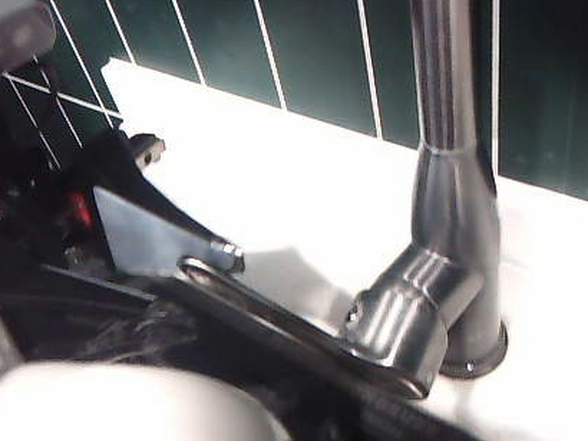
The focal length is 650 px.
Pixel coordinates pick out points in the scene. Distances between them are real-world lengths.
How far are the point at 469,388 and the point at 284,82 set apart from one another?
0.207m

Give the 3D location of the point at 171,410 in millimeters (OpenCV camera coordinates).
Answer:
(-15, 24, 86)

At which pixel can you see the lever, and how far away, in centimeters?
(307, 325), 26.9 centimeters

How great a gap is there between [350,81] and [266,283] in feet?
0.447

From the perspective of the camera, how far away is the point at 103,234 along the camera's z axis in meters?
0.269

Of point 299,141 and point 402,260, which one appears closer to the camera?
point 402,260

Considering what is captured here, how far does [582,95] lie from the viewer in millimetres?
297

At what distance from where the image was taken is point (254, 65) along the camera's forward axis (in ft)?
1.332

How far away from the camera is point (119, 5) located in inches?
17.72

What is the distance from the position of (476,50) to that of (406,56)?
0.105 meters

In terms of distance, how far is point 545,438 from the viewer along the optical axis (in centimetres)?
30.7

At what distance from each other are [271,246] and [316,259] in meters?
0.034

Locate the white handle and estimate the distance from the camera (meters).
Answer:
(105, 435), 0.082 meters

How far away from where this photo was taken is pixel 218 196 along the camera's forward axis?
48.1 cm

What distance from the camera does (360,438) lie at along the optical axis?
0.323 metres

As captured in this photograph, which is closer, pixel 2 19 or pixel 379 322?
pixel 2 19

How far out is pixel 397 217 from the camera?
0.397 meters

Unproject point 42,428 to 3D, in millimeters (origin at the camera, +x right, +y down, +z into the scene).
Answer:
(-30, 25, 83)
